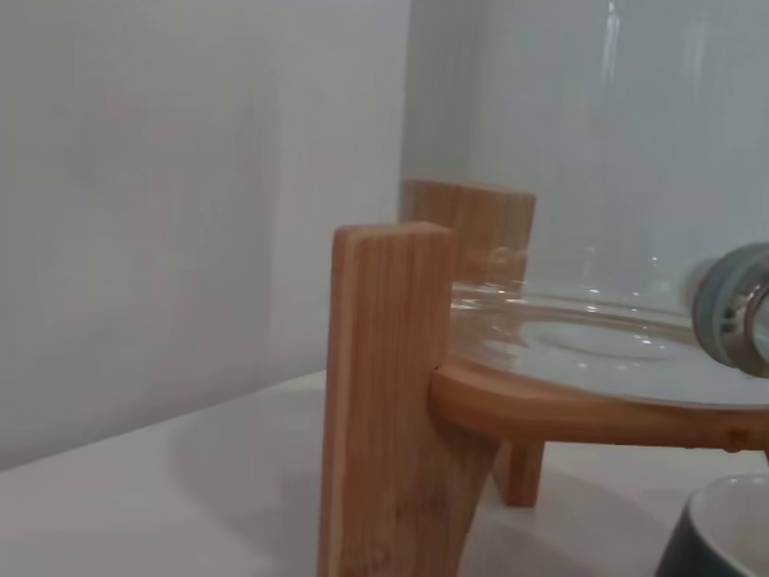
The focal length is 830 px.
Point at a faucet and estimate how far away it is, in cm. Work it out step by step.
Pixel: (735, 309)
Edge pixels: (729, 252), (729, 366)
Span in pixels = 366 - 252 = 114 px
Physical span ≈ 2.9 cm
Distance = focal length · physical span / span in pixels = 830 · 2.9 / 114 = 21.1 cm
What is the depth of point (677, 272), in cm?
21.8
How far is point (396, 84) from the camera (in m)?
0.54
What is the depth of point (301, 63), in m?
0.48
